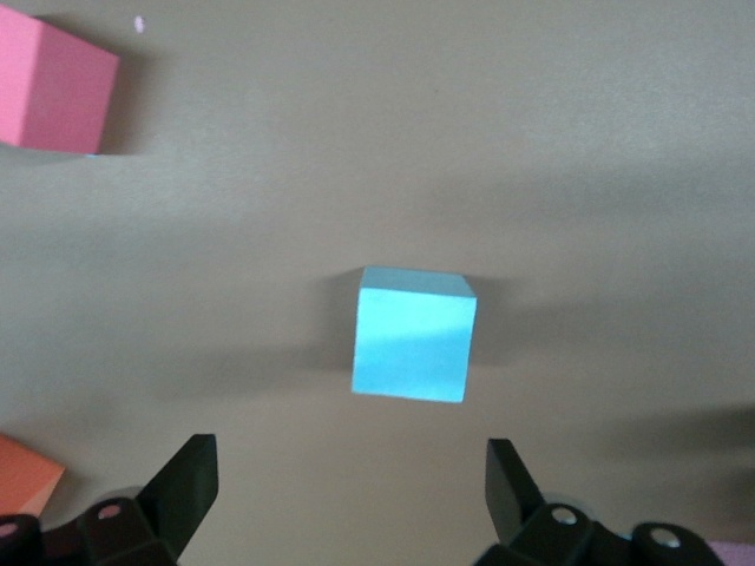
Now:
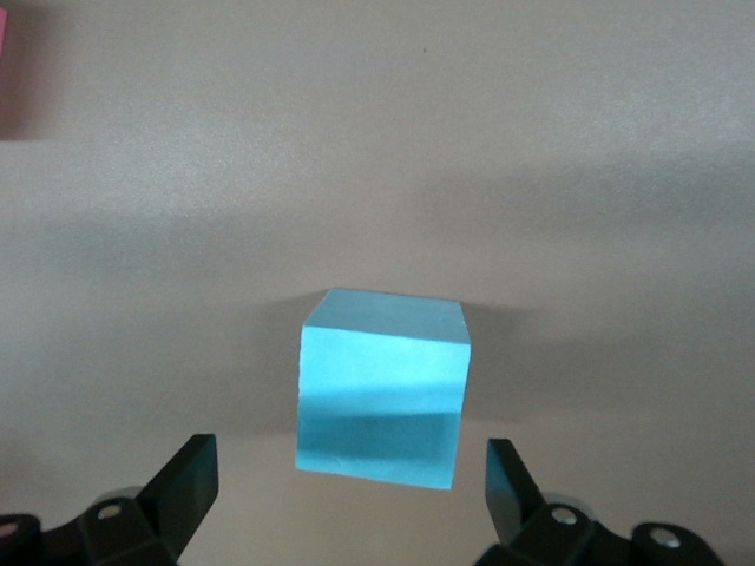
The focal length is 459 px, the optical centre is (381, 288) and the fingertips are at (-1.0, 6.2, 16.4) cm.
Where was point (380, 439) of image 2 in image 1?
[413, 368]
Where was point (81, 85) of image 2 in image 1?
[174, 112]
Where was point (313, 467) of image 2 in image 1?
[364, 390]
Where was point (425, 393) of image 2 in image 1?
[445, 333]
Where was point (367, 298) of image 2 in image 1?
[395, 272]
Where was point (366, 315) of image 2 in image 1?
[400, 281]
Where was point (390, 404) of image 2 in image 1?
[421, 342]
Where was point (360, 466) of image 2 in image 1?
[398, 388]
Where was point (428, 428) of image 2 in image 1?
[447, 360]
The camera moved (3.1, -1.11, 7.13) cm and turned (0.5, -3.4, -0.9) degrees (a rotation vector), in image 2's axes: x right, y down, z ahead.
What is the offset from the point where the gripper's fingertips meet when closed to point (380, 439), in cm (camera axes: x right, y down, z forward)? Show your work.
Match in image 1: (413, 368)
Lens distortion: small
With the camera's turn undone = (413, 368) rotated by (-0.5, 3.4, 0.9) degrees = (439, 373)
Parallax in y = 373 - 439 = -66 px
Pixels from centre = 373 - 288 = 85 px
Depth = (focal length * move down - pixels from centre * move ahead) / parallax = (459 * (-1.11) - 85 * 7.13) / (-66) = (-509.49 - 606.05) / (-66) = -1115.54 / (-66) = 16.9 cm
Right of the camera = (x - centre x) * depth / focal length = (380 - 381) * 16.9 / 459 = 0.0 cm
Down from the camera = (y - centre y) * depth / focal length = (439 - 288) * 16.9 / 459 = 5.6 cm
From the fingertips = (right, down, depth) - fingertips = (0.0, 5.6, 16.9) - (-1.0, 6.2, 16.4) = (1.0, -0.6, 0.5) cm
Between the fingers? maybe
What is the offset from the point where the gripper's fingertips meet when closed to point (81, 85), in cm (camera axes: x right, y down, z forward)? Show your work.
Match in image 1: (174, 112)
Lens distortion: small
With the camera's turn undone = (174, 112) rotated by (-0.5, 3.4, 0.9) degrees = (209, 118)
Parallax in x = 209 - 81 = 128 px
Pixels from centre = 209 - 381 = -172 px
Depth = (focal length * move right - pixels from centre * move ahead) / parallax = (459 * 3.1 - (-172) * 7.13) / 128 = (1422.9 - (-1226.36)) / 128 = 2649.26 / 128 = 20.7 cm
Right of the camera ~ -13.7 cm
Down from the camera ~ -9.3 cm
From the fingertips = (right, down, depth) - fingertips = (-13.7, -9.3, 20.7) - (-1.0, 6.2, 16.4) = (-12.7, -15.5, 4.3) cm
Between the fingers? no
